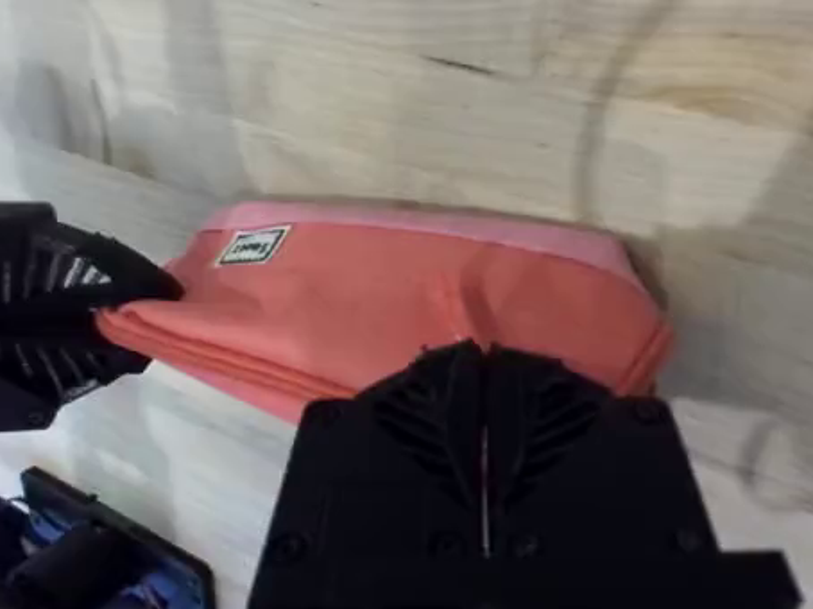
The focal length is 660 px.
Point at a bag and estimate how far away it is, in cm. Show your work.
Position in the image: (385, 305)
Opposite edges: (99, 311), (665, 311)
Size in the image = 665 - 99 = 566 px
True size: about 22.1 cm
Distance from the camera = focal length * true size / size in the image = 660 * 22.1 / 566 = 25.8 cm
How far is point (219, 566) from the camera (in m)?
0.476
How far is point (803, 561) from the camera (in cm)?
27.0
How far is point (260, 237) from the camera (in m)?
0.279
